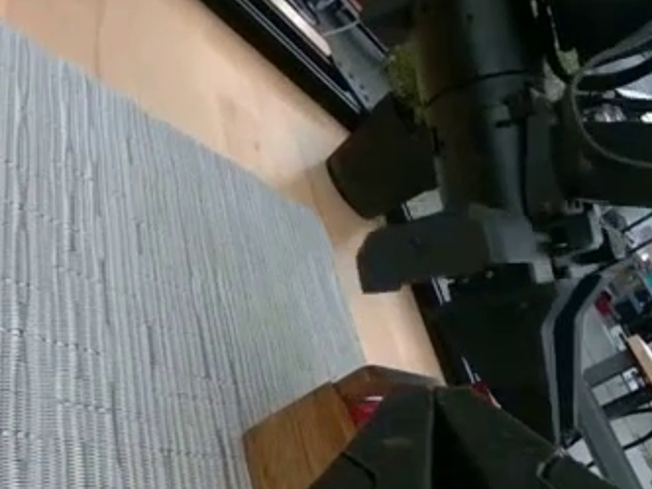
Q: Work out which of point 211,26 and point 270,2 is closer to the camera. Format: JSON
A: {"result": "point 211,26"}
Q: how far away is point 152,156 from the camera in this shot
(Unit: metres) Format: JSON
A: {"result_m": 0.331}
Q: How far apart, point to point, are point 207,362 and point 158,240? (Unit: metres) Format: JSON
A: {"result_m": 0.062}
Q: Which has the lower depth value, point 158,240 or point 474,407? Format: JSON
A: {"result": "point 474,407"}
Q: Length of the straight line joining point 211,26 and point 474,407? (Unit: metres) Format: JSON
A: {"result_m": 0.467}
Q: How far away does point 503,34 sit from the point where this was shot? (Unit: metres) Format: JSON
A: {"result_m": 0.263}
